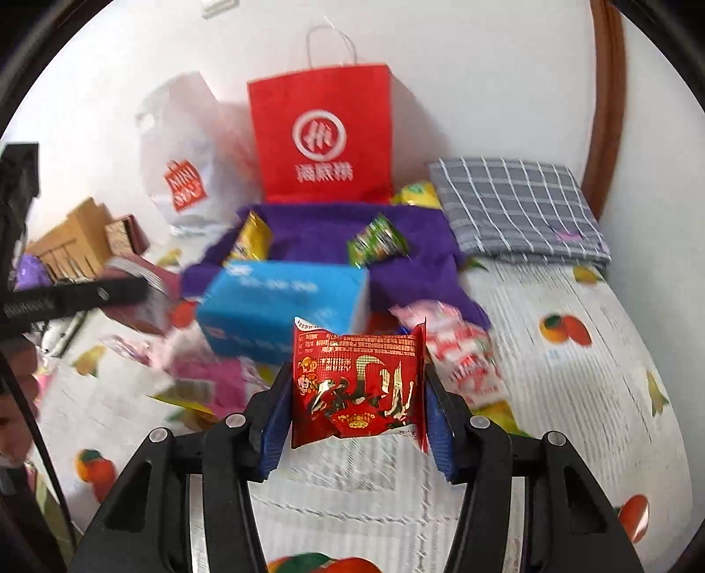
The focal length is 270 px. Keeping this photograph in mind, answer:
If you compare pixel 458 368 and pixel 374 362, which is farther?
pixel 458 368

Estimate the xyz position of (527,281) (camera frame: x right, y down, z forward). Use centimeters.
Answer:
(23.4, -2.5, 32.4)

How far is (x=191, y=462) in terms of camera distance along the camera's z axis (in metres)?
0.061

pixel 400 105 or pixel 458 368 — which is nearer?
pixel 458 368

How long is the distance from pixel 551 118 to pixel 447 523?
0.663m

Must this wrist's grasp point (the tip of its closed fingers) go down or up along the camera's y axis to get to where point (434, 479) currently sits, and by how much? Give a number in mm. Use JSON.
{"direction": "down", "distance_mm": 92}

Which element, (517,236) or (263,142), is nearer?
(517,236)

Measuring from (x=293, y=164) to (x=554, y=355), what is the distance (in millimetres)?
466

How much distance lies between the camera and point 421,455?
0.174 meters

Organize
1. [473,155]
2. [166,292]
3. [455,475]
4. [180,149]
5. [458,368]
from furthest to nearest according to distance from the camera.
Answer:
[473,155], [180,149], [458,368], [166,292], [455,475]

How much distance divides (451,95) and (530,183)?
0.736ft

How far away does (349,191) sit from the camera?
43.4 cm

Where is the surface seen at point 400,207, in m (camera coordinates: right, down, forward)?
(0.069, -0.151, 0.422)

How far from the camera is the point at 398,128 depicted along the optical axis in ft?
1.444

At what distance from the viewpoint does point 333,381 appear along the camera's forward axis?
9.5cm

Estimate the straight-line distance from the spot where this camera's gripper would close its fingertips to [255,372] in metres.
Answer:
0.101

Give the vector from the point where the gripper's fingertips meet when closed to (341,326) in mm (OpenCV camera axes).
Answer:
(-14, -16, 75)

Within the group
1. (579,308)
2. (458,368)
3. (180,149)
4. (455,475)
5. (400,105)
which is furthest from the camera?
(400,105)

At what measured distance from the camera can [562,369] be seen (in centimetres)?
21.5

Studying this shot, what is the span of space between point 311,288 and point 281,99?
13.04 inches

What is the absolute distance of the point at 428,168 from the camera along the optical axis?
1.470 ft

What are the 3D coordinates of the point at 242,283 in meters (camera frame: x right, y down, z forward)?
(-0.111, -0.015, 0.244)

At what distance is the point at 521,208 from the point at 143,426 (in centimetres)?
61.4

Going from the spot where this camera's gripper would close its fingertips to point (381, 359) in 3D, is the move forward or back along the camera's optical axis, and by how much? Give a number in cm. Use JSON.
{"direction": "back", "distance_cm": 2.9}

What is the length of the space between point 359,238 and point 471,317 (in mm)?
171

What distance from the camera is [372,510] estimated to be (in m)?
0.145

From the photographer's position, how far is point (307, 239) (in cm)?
41.4
